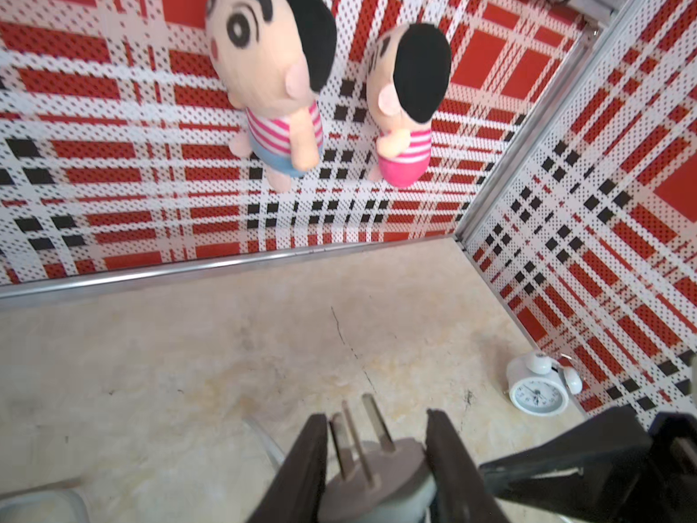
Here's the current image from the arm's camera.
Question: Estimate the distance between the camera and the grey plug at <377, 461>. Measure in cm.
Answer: Roughly 7.4 centimetres.

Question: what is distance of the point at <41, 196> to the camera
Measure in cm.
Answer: Roughly 38.1 centimetres.

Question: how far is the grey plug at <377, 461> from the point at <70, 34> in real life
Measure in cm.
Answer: Roughly 39.8 centimetres.

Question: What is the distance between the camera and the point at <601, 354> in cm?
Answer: Roughly 52.7 centimetres.

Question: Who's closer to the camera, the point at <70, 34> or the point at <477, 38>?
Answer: The point at <70, 34>.

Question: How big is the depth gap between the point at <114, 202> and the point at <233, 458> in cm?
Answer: Roughly 6.3 centimetres.

